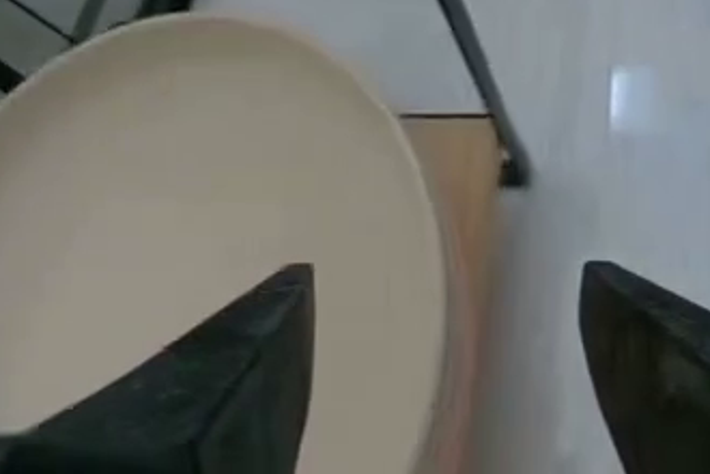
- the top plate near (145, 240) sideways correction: Left 3.9 inches
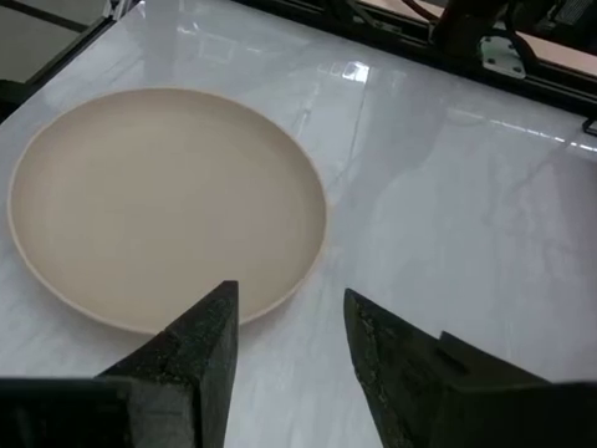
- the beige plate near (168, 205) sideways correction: Left 2.5 inches
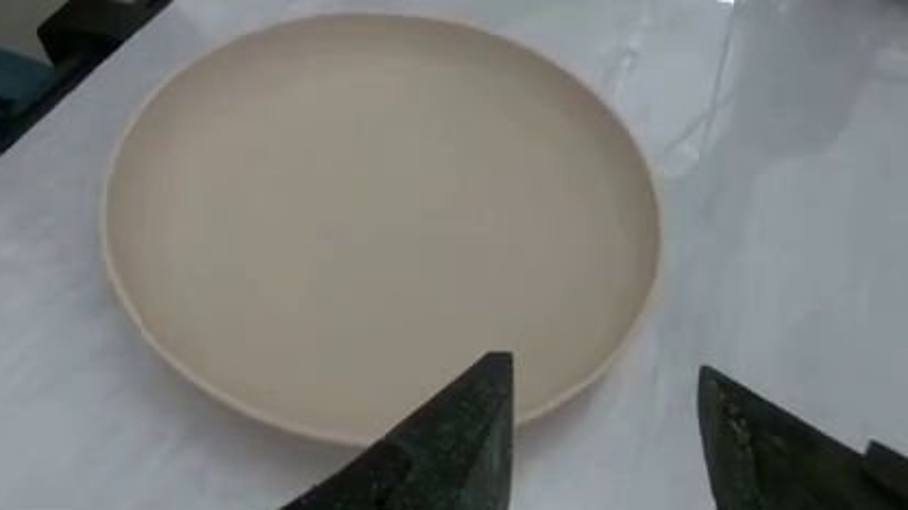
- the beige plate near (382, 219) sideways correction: Left 2.6 inches
